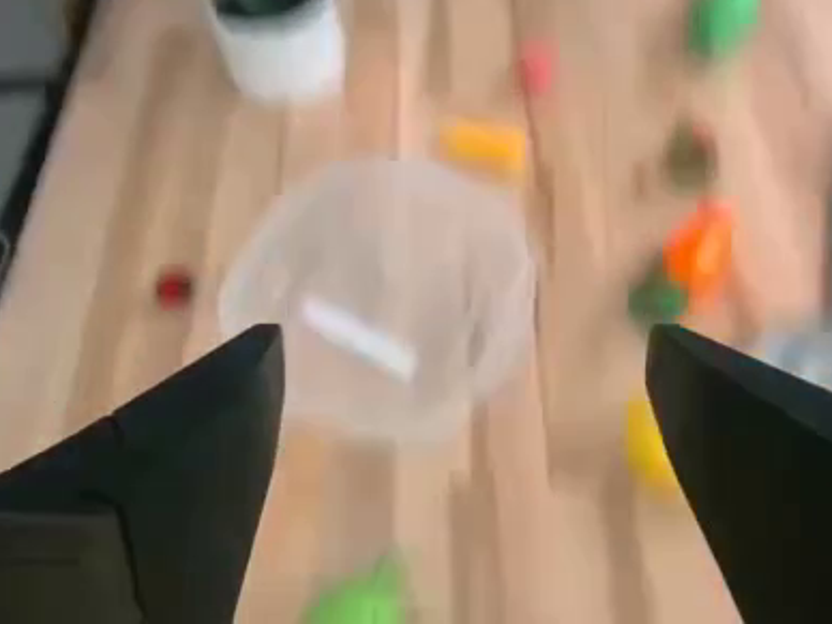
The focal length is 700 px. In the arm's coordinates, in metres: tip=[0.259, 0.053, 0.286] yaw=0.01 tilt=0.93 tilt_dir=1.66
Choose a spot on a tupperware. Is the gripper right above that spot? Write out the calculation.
Tupperware: at (378, 290)
Where the gripper would land: (499, 586)
Error right in the image ≈ -0.068 m
Error up in the image ≈ 0.174 m
Image right, in the arm's axes = (cos(yaw), sin(yaw)) = (cos(0.01), sin(0.01)) = (1.000, 0.010)
Image up, in the arm's axes = (-sin(yaw), cos(yaw)) = (-0.010, 1.000)
Move = error right × image right + error up × image up = -0.068 × (1.000, 0.010) + 0.174 × (-0.010, 1.000) = (-0.070, 0.173) m
Target = tip + move = (0.259, 0.053) + (-0.070, 0.173) = (0.189, 0.226) m
Distance to move = √((-0.070)² + 0.173²) = 0.187 m
Lined up (within 0.02 m)? 0.187 ≥ 0.02, so no
